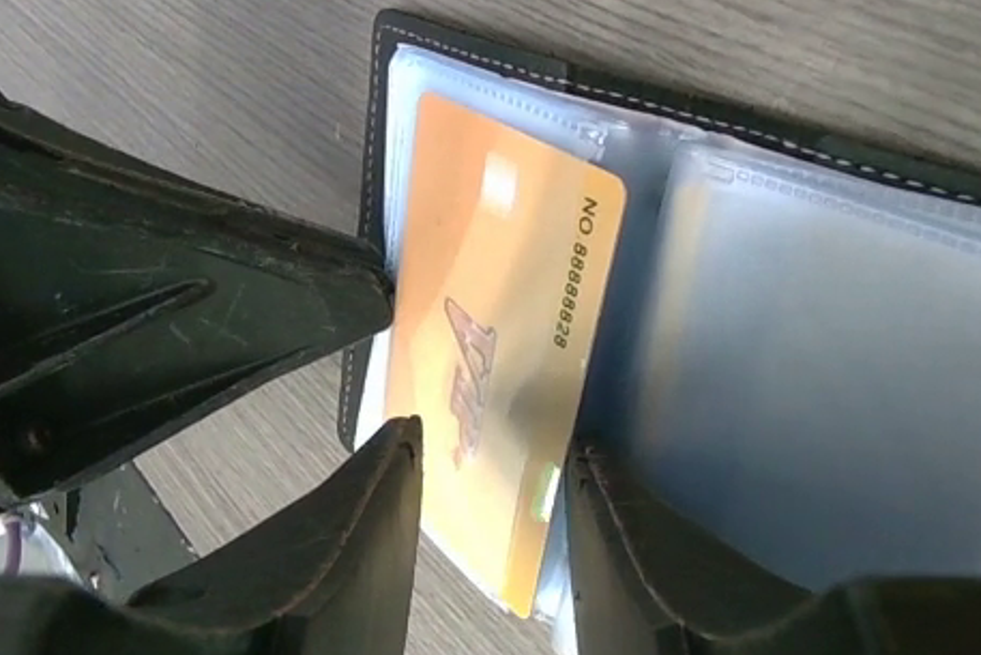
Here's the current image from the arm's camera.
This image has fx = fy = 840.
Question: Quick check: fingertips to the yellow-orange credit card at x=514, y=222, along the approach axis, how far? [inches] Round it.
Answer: Approximately 1 in.

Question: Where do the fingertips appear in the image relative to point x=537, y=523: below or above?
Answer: Above.

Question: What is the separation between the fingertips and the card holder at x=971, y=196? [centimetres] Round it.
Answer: Approximately 8 cm.

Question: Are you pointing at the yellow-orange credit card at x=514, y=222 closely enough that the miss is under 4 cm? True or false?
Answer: True.

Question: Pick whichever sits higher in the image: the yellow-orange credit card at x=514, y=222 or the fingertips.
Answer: The yellow-orange credit card at x=514, y=222.

